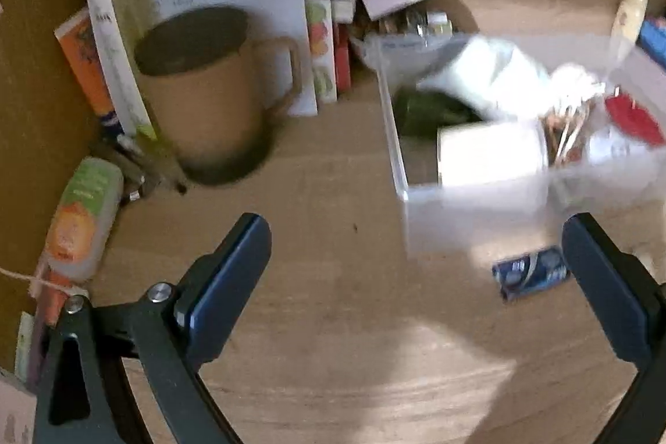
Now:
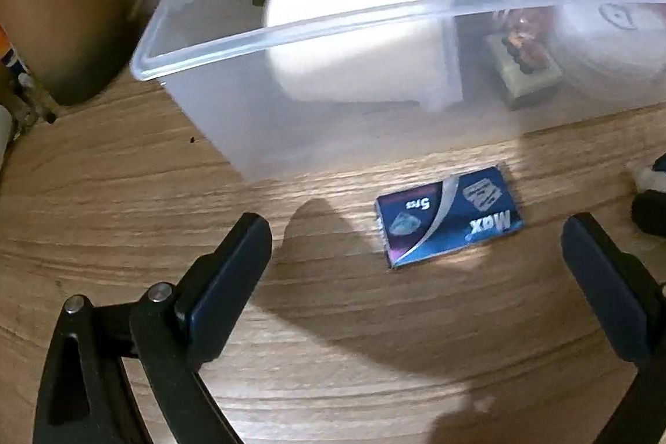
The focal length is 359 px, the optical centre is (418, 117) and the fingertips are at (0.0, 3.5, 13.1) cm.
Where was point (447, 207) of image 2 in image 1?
[533, 268]
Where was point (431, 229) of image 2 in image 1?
[526, 280]
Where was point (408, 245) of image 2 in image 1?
[513, 289]
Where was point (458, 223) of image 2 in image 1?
[539, 276]
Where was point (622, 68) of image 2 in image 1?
[624, 189]
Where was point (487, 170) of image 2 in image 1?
[551, 247]
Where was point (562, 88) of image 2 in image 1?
[589, 201]
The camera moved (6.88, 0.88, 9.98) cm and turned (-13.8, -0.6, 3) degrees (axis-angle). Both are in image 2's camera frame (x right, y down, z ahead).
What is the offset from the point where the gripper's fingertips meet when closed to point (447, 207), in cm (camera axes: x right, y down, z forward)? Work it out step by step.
In image 1: (533, 268)
Lens distortion: too large to triangulate
Estimated depth ≈ 12.1 cm
Right of the camera = (x − centre x) × depth ÷ focal length = (447 − 418) × 12.1 ÷ 359 = 1.0 cm
Down from the camera = (y − centre y) × depth ÷ focal length = (207 − 117) × 12.1 ÷ 359 = 3.0 cm
From the fingertips = (right, down, depth) − fingertips = (1.0, 3.0, 12.1) − (0.0, 3.5, 13.1) = (1.0, -0.5, -1.0) cm
Between the fingers? yes
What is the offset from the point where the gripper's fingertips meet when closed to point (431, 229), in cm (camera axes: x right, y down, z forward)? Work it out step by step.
In image 1: (526, 280)
Lens distortion: too large to triangulate
Estimated depth ≈ 11.7 cm
Right of the camera ≈ 0.5 cm
Down from the camera ≈ 3.8 cm
From the fingertips = (right, down, depth) − fingertips = (0.5, 3.8, 11.7) − (0.0, 3.5, 13.1) = (0.5, 0.3, -1.4) cm
Between the fingers? yes
